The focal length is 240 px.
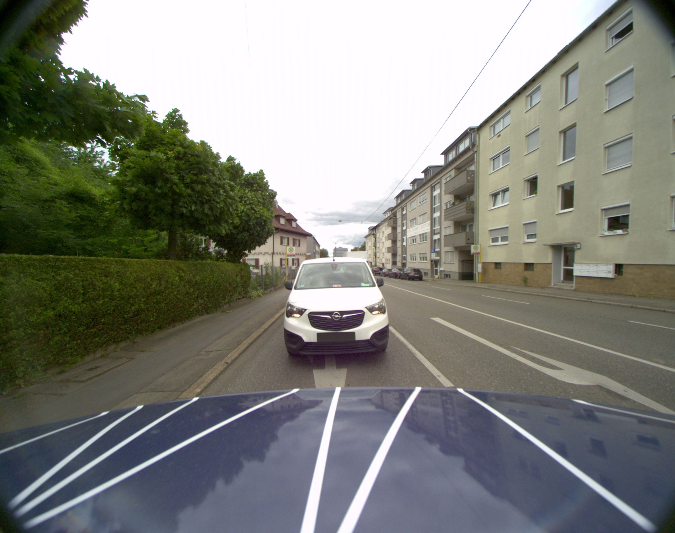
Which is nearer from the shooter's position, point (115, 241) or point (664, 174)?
point (115, 241)

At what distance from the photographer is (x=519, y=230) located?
16.4m

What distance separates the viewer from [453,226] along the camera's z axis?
25.2 m

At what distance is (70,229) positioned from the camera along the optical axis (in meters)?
8.18

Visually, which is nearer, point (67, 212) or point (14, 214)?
point (14, 214)

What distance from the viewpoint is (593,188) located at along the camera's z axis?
38.3 ft

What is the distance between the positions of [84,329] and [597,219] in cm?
1852

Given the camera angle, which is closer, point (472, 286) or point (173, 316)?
point (173, 316)

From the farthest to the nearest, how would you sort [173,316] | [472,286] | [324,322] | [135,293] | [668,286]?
[472,286] > [668,286] > [173,316] > [135,293] > [324,322]

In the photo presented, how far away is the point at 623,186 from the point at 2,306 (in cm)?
1860

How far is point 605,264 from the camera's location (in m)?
11.2

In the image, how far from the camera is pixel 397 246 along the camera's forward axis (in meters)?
49.4

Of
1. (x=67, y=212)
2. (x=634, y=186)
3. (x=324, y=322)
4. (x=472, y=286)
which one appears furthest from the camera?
(x=472, y=286)

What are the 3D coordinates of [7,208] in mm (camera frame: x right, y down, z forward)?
(-9118, -1678, 6523)

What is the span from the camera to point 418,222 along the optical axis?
3529 cm

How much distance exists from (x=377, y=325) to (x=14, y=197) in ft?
36.6

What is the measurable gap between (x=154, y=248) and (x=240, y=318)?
210 inches

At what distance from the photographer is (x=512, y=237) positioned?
1695 centimetres

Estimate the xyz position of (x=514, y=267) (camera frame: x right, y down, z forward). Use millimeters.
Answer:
(12490, -109, 16829)

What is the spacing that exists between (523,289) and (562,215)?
473 cm

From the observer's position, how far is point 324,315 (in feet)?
11.7

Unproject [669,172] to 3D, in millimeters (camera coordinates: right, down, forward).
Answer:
(12616, -3686, 9055)

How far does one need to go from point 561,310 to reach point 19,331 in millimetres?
13229
